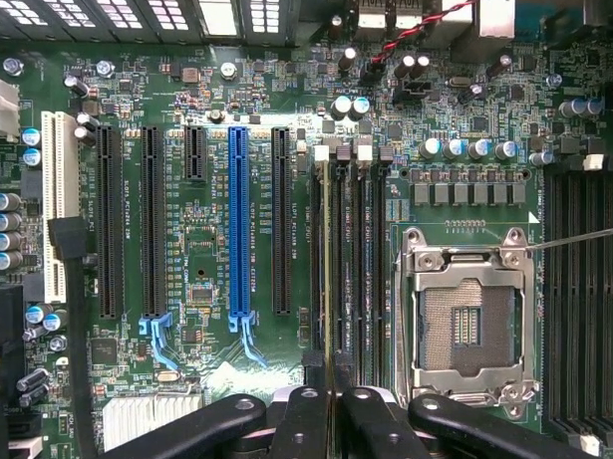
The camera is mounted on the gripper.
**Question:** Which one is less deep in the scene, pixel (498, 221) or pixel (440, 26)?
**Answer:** Weighing pixel (498, 221) against pixel (440, 26) for camera distance, the nearer is pixel (440, 26).

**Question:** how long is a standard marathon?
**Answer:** A marathon is about 42.2 km long.

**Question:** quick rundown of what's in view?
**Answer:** A green motherboard with expansion and memory slots, an empty CPU socket, capacitors, some cables and black gripper jaws.

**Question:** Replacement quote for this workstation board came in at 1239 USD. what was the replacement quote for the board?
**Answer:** 1239 USD

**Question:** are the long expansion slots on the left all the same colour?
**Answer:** No, they're different colours

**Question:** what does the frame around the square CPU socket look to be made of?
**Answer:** It looks like silvery metal.

